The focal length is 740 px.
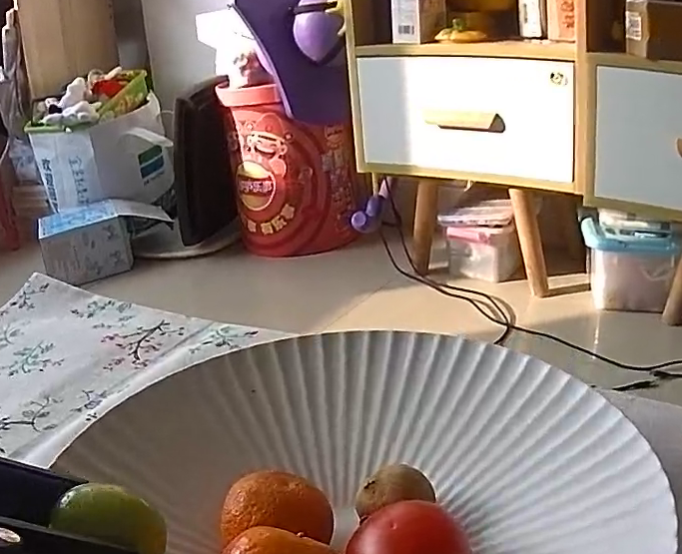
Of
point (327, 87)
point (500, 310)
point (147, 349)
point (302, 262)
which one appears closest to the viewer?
point (147, 349)

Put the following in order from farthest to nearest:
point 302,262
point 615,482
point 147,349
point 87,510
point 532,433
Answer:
1. point 302,262
2. point 147,349
3. point 532,433
4. point 615,482
5. point 87,510

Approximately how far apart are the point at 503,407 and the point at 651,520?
8.3 cm

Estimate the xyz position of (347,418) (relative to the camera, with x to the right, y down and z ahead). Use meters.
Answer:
(0.003, 0.055, 0.284)

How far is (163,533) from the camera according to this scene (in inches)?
7.82

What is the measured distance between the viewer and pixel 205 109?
54.38 inches

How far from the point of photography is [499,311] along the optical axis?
112.7 cm

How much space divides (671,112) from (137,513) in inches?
36.31

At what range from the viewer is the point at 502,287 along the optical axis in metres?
1.217

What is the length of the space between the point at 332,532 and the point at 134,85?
155.7 centimetres

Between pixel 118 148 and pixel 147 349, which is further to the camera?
pixel 118 148

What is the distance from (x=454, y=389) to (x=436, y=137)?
35.84 inches

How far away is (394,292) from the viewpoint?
123.9 centimetres

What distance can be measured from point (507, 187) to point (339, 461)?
2.987 ft

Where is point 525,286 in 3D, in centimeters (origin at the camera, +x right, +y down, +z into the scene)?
(30.4, 1.1, 121.1)

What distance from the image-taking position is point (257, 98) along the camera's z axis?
1.338m

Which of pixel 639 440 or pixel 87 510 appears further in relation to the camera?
pixel 639 440

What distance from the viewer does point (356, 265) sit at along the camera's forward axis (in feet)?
4.439

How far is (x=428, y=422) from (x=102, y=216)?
1326mm

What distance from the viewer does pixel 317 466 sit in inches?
10.70

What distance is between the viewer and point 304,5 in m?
1.230

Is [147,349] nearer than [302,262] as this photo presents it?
Yes

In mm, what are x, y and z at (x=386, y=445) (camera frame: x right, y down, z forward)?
(17, 63, 273)
